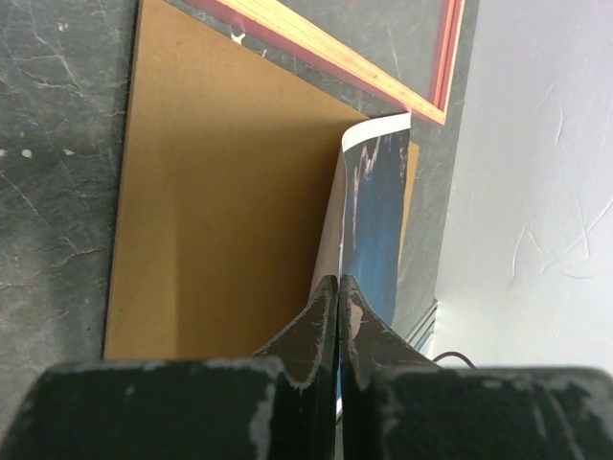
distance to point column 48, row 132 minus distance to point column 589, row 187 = -51.6 cm
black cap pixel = No black cap visible
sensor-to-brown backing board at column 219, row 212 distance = 22.7 cm
